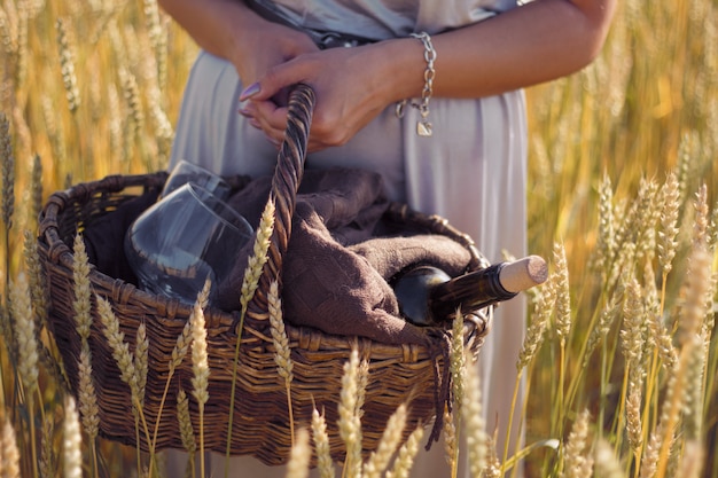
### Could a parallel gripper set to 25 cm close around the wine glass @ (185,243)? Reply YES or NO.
YES

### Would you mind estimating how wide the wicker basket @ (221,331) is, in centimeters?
It's about 35.1 cm across.

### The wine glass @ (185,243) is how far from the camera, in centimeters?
I'd say 120.1 cm.

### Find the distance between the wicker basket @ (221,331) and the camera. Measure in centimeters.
Close to 109.7 cm.

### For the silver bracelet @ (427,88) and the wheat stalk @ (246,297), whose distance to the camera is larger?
The silver bracelet is deeper.

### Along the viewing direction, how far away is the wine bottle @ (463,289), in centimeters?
It's 114.9 cm away.

